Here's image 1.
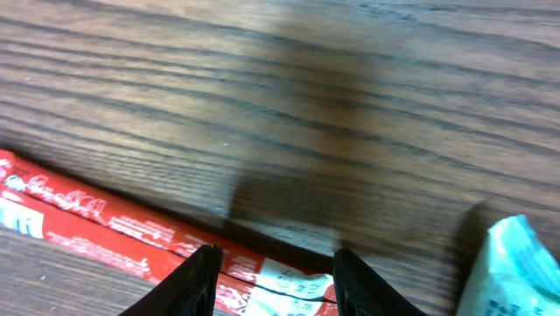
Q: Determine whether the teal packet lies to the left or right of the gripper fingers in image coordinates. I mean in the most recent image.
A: right
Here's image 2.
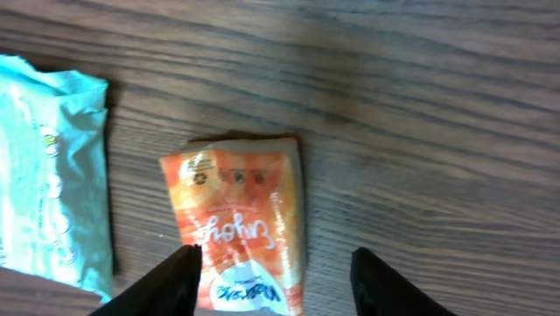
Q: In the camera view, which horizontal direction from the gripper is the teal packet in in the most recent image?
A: left
